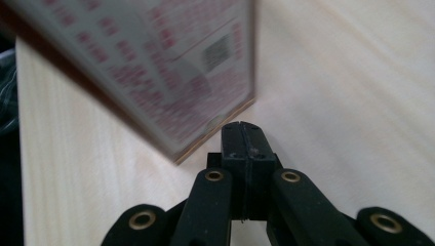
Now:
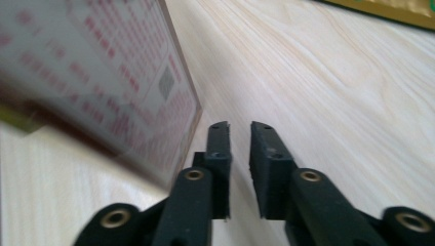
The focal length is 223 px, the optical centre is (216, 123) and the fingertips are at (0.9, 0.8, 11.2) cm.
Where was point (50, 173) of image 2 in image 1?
[72, 140]
